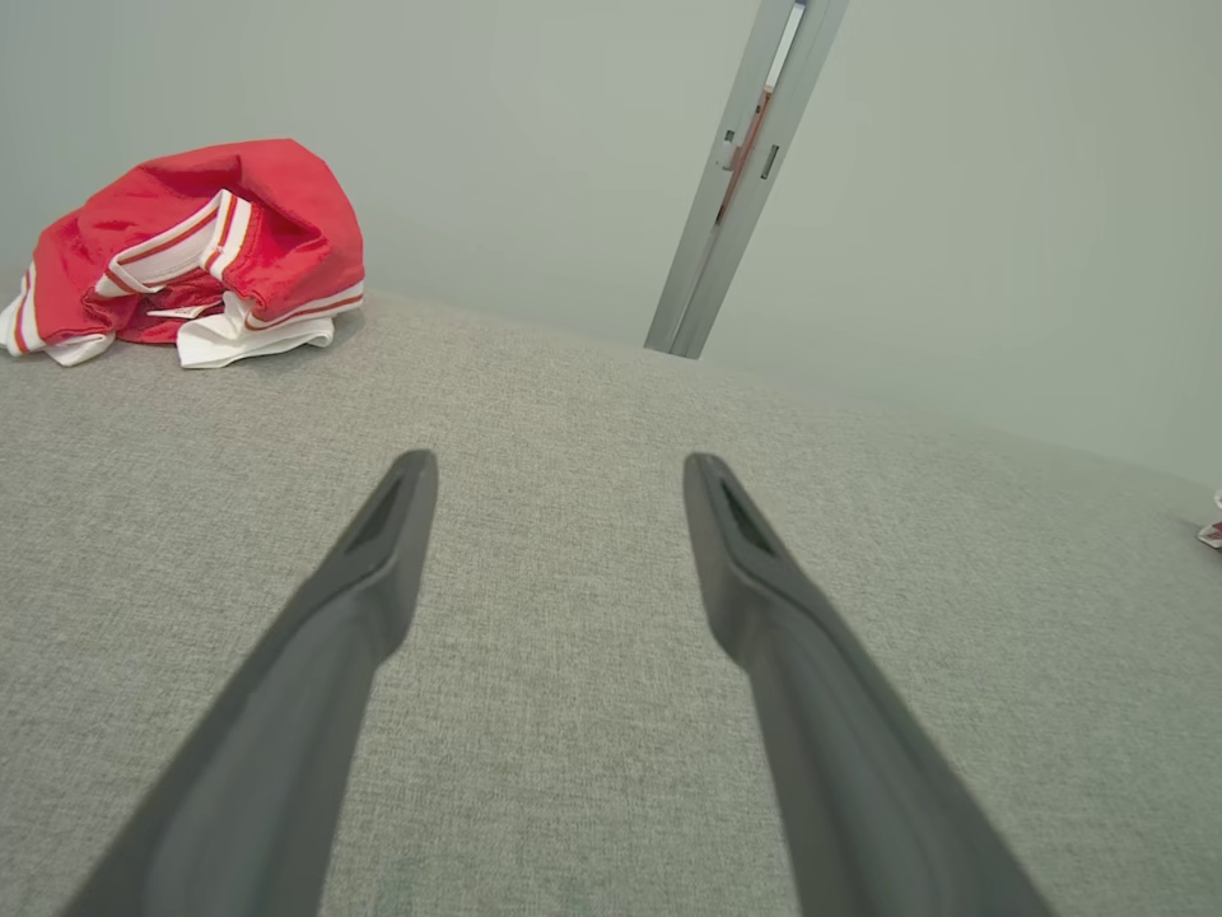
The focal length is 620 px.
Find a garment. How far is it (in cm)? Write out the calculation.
Location: (204, 259)
Edge pixels: (17, 295), (358, 228)
Size in pixels = sqrt((358 - 17)**2 + (295 - 228)**2) = 348 px
Actual size ~ 17.9 cm
Depth = focal length * actual size / size in pixels = 620 * 17.9 / 348 = 31.9 cm
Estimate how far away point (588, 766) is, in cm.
19.2
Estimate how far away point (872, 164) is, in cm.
65.9
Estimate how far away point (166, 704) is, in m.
0.179
